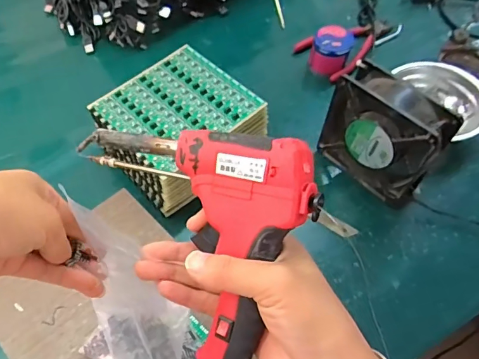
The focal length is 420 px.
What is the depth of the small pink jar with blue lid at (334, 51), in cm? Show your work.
Endpoints: (340, 26), (319, 75)
Actual size ≈ 7.4 cm
Size in pixels = √((340 - 319)² + (75 - 26)²) = 53 px
Distance = focal length × actual size / size in pixels = 420 × 7.4 / 53 = 58.6 cm
